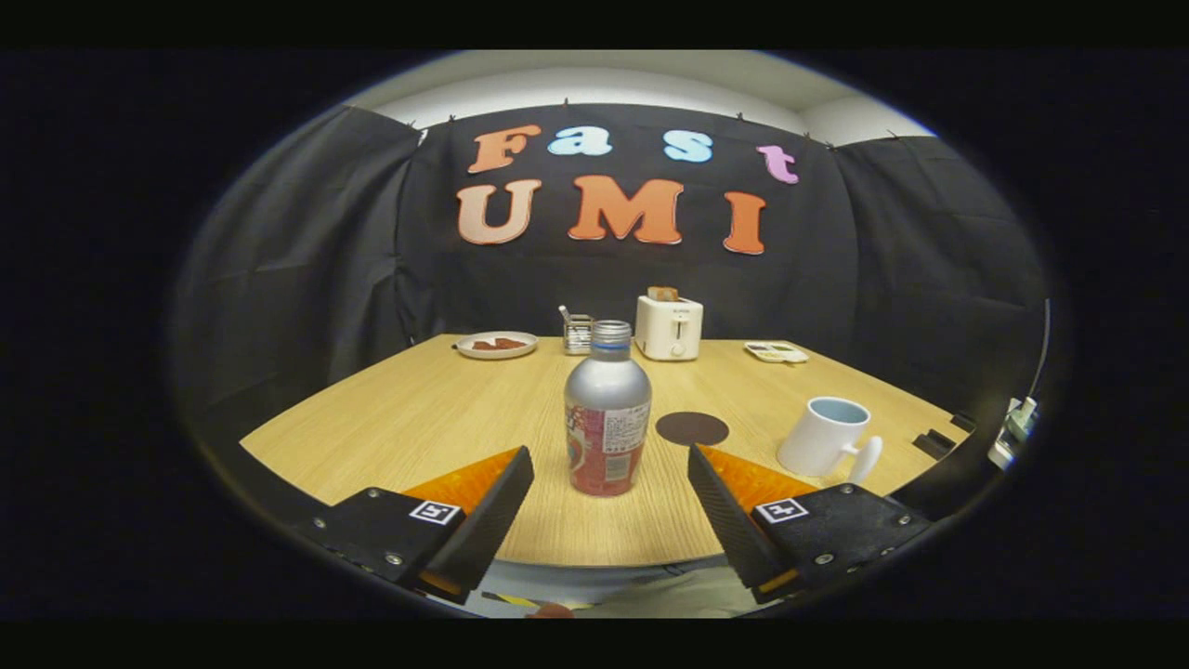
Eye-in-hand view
Q: How wide should I open the fingers to get around the silver bottle near (x=607, y=419)? No need to be exact. Use a full sentence.
A: The width across the silver bottle near (x=607, y=419) works out to 0.06 meters.
Q: dist the silver bottle near (x=607, y=419) to the worktop near (x=417, y=419)? No need to be exact. Use a full sentence.
A: The distance from the silver bottle near (x=607, y=419) to the worktop near (x=417, y=419) is 0.28 meters.
Q: What distance separates the silver bottle near (x=607, y=419) from the camera? No need to be exact. Use a full sentence.
A: The distance from the camera to the silver bottle near (x=607, y=419) is 0.20 meters.
